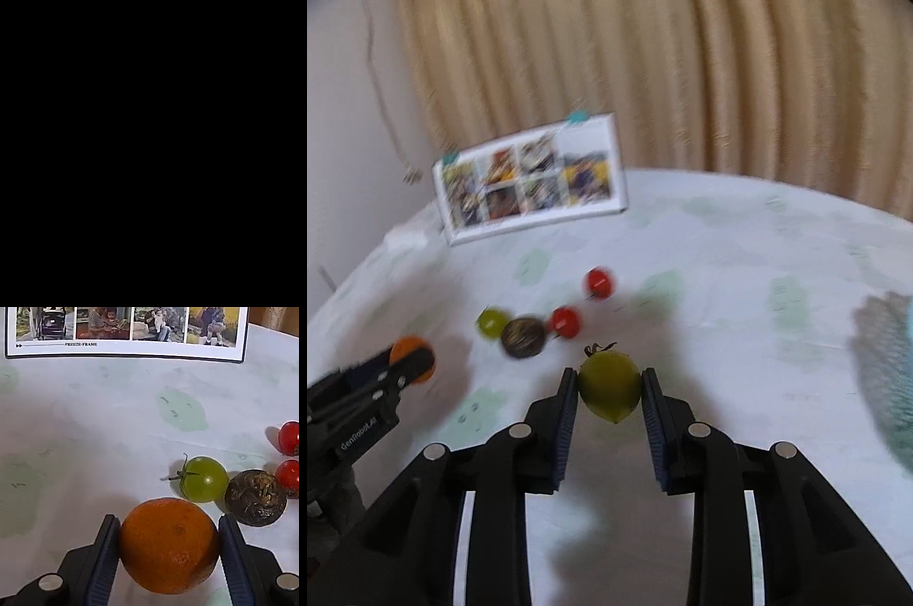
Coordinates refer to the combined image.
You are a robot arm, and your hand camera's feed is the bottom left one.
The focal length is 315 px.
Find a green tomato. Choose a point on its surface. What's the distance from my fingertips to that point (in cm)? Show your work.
Where the fingertips would meet: at (168, 523), depth ≈ 13.1 cm
Green tomato: at (204, 478), depth ≈ 19.0 cm
Ahead = object depth - fingertip depth = 19.0 - 13.1 = 5.9 cm
Right of the fingertips ≈ 2.1 cm
Down from the fingertips ≈ -1.2 cm
Distance = sqrt(ahead^2 + right^2 + down^2) = sqrt(5.9^2 + 2.1^2 + (-1.2)^2) = 6.4 cm
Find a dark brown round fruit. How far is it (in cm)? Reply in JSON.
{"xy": [255, 496], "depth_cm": 18.4}
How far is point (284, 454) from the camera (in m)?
0.255
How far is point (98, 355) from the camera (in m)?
0.347
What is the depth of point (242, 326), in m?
0.377
